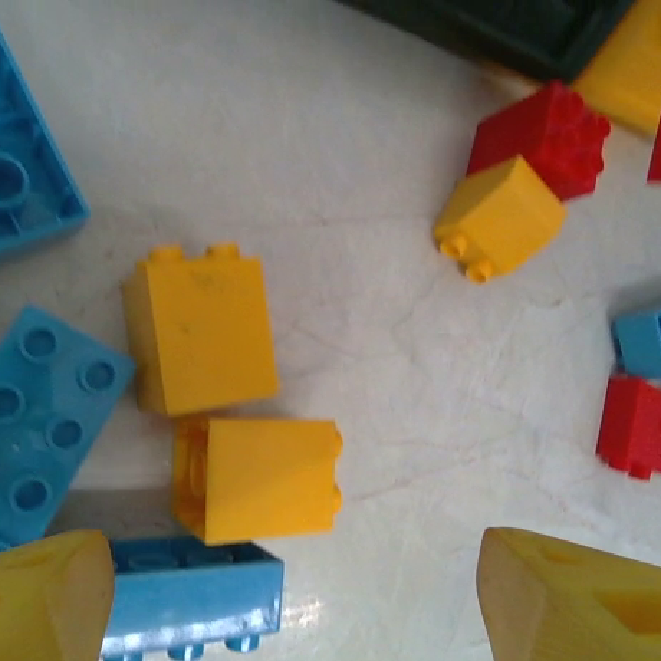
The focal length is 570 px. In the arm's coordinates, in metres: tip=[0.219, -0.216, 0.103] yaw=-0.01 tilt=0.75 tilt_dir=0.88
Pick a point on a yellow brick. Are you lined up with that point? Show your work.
Yellow brick: at (257, 479)
Where the gripper would land, going straight down: (146, 492)
Error right in the image ~ 0.020 m
Error up in the image ~ 0.005 m
Image right, in the arm's axes = (cos(yaw), sin(yaw)) = (cos(-0.01), sin(-0.01)) = (1.000, -0.010)
Image up, in the arm's axes = (-sin(yaw), cos(yaw)) = (0.010, 1.000)
Move = error right * image right + error up * image up = 0.020 * (1.000, -0.010) + 0.005 * (0.010, 1.000) = (0.020, 0.005) m
New position = tip + move = (0.219, -0.216) + (0.020, 0.005) = (0.239, -0.211) m
Length of the move = sqrt(0.020**2 + 0.005**2) = 0.021 m
Lined up (within 0.02 m)? 0.021 >= 0.02, so no
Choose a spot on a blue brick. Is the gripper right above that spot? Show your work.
Blue brick: at (190, 597)
Where the gripper would land, going straight down: (146, 492)
Error right in the image ~ 0.002 m
Error up in the image ~ -0.022 m
Image right, in the arm's axes = (cos(yaw), sin(yaw)) = (cos(-0.01), sin(-0.01)) = (1.000, -0.010)
Image up, in the arm's axes = (-sin(yaw), cos(yaw)) = (0.010, 1.000)
Move = error right * image right + error up * image up = 0.002 * (1.000, -0.010) + (-0.022) * (0.010, 1.000) = (0.002, -0.022) m
New position = tip + move = (0.219, -0.216) + (0.002, -0.022) = (0.221, -0.238) m
Length of the move = sqrt(0.002**2 + (-0.022)**2) = 0.022 m
Lined up (within 0.02 m)? 0.022 >= 0.02, so no
